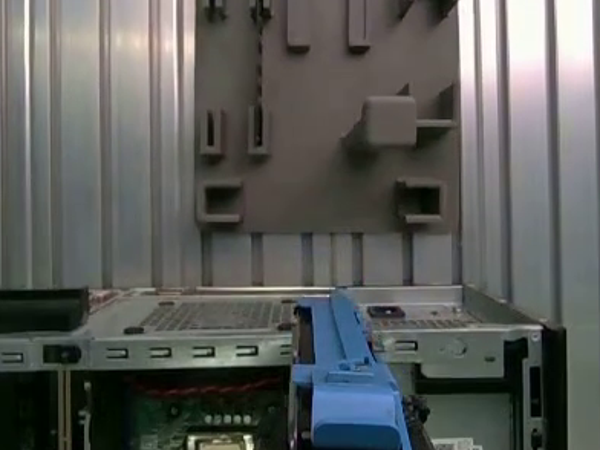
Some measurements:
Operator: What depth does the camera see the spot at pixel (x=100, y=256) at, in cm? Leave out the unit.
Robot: 48
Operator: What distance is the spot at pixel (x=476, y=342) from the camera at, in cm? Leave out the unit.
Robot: 31
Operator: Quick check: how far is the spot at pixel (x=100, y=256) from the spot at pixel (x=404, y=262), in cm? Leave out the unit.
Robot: 24
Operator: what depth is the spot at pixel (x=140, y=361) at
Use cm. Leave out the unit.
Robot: 31
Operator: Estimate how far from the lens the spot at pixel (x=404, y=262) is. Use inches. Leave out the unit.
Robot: 19
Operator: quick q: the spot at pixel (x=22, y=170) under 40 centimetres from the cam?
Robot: no
